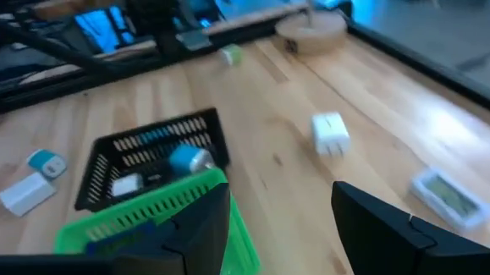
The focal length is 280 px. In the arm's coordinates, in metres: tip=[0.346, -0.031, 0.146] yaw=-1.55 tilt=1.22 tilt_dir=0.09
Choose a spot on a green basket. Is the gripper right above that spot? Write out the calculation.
Green basket: pixel (106, 223)
Going straight down, the gripper lands: below the image
Error right in the image ≈ -0.174 m
Error up in the image ≈ 0.073 m
Image right, in the arm's axes = (cos(yaw), sin(yaw)) = (cos(-1.55), sin(-1.55)) = (0.021, -1.000)
Image up, in the arm's axes = (-sin(yaw), cos(yaw)) = (1.000, 0.021)
Move = error right × image right + error up × image up = -0.174 × (0.021, -1.000) + 0.073 × (1.000, 0.021) = (0.069, 0.176) m
Goal = tip + move = (0.346, -0.031) + (0.069, 0.176) = (0.415, 0.145) m
Distance to move = √(0.069² + 0.176²) = 0.189 m
Lined up (within 0.02 m)? 0.189 ≥ 0.02, so no
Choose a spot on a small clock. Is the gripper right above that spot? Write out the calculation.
Small clock: pixel (459, 207)
Going straight down, the gripper lands: below the image
Error right in the image ≈ 0.145 m
Error up in the image ≈ 0.084 m
Image right, in the arm's axes = (cos(yaw), sin(yaw)) = (cos(-1.55), sin(-1.55)) = (0.021, -1.000)
Image up, in the arm's axes = (-sin(yaw), cos(yaw)) = (1.000, 0.021)
Move = error right × image right + error up × image up = 0.145 × (0.021, -1.000) + 0.084 × (1.000, 0.021) = (0.087, -0.143) m
Goal = tip + move = (0.346, -0.031) + (0.087, -0.143) = (0.433, -0.174) m
Distance to move = √(0.087² + (-0.143)²) = 0.167 m
Lined up (within 0.02 m)? 0.167 ≥ 0.02, so no
